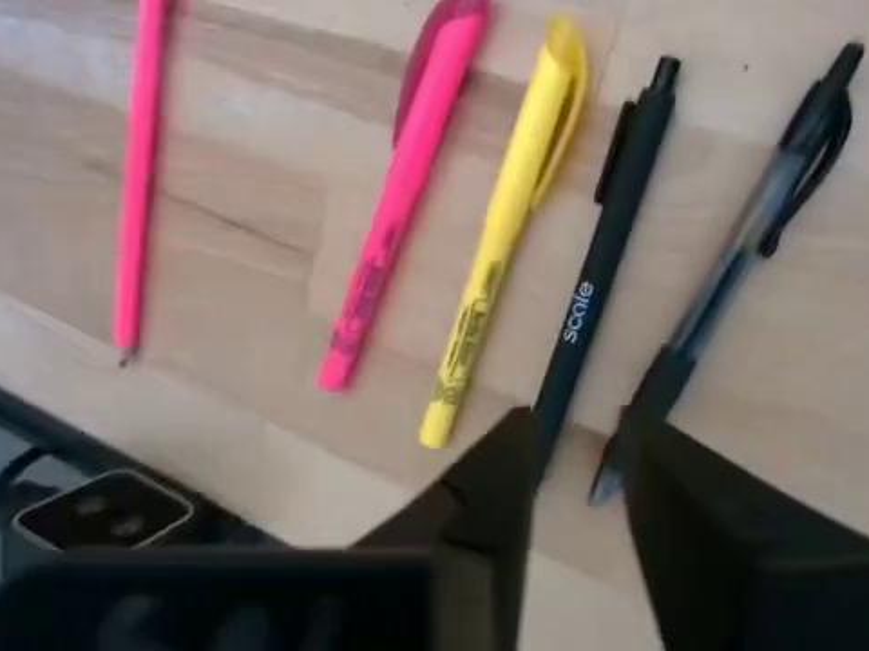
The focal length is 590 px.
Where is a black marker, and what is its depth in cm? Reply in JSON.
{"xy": [643, 123], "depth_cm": 16.2}
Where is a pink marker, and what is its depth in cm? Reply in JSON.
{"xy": [368, 279], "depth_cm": 19.2}
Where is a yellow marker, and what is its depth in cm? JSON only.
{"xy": [554, 98], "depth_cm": 16.6}
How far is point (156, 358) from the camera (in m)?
0.230
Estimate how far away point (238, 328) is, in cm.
21.7
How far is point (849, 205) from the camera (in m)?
0.156
